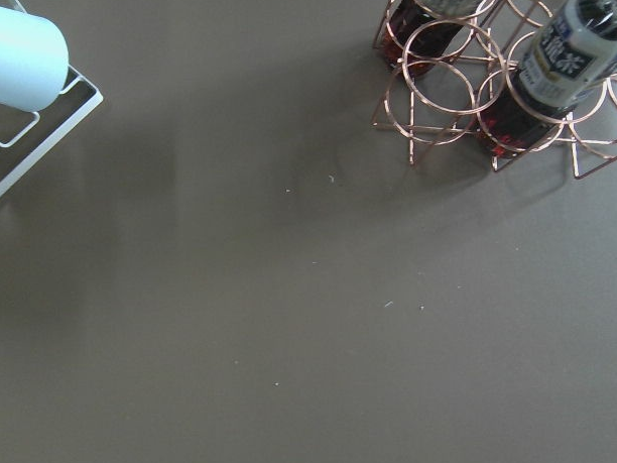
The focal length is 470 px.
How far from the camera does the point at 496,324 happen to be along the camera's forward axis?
41.9 centimetres

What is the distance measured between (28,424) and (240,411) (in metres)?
0.150

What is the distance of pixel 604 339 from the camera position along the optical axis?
1.428 feet

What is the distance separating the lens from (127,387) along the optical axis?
13.73 inches

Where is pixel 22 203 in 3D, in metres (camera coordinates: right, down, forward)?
(-0.227, -0.022, 0.370)

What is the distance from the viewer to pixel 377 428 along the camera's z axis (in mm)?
375

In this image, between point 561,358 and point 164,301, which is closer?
point 164,301

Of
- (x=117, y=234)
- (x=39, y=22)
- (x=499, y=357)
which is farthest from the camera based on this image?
(x=499, y=357)

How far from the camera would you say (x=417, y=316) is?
407mm

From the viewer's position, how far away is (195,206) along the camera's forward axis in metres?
0.396

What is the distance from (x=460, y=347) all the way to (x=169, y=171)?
292 mm

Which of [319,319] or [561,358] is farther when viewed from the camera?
[561,358]

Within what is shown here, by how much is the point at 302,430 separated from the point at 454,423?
0.128 m

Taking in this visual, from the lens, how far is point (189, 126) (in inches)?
16.28

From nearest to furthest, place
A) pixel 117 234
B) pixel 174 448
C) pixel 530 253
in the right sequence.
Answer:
pixel 174 448 → pixel 117 234 → pixel 530 253

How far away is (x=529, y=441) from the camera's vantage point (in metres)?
0.396

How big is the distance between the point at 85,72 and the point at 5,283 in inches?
7.51

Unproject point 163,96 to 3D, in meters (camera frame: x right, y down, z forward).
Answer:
(-0.128, -0.120, 0.417)

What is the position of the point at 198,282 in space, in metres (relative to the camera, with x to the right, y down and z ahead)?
(-0.090, 0.042, 0.379)

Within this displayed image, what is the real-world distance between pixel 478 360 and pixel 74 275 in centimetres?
34.1

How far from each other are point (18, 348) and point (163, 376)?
4.21 inches

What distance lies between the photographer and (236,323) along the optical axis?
0.377 meters

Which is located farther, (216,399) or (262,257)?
(262,257)
